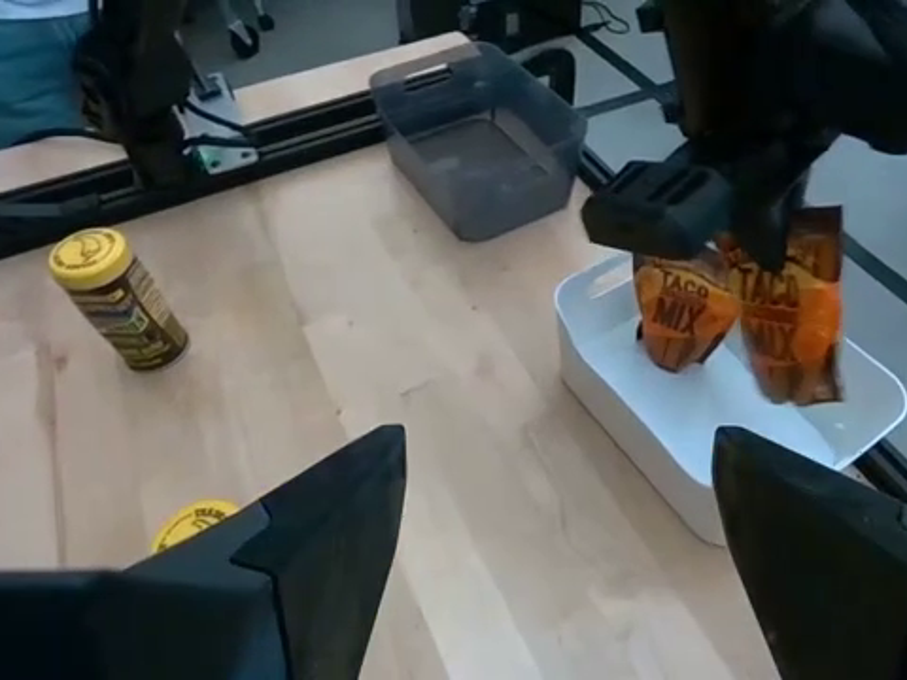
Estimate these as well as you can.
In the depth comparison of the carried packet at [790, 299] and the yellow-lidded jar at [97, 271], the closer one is the carried packet.
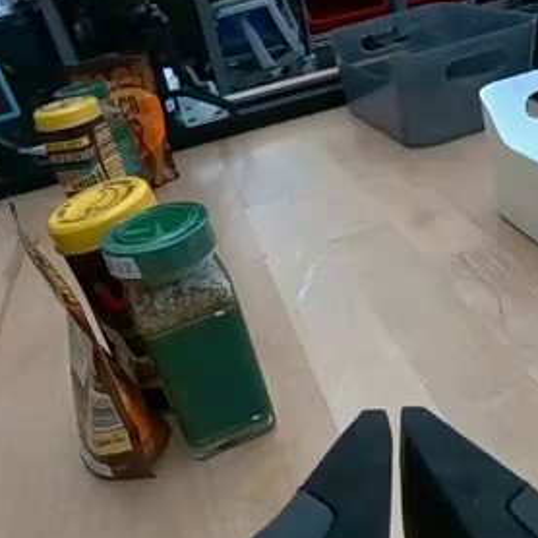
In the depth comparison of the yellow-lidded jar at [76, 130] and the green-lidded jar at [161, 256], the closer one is the green-lidded jar.
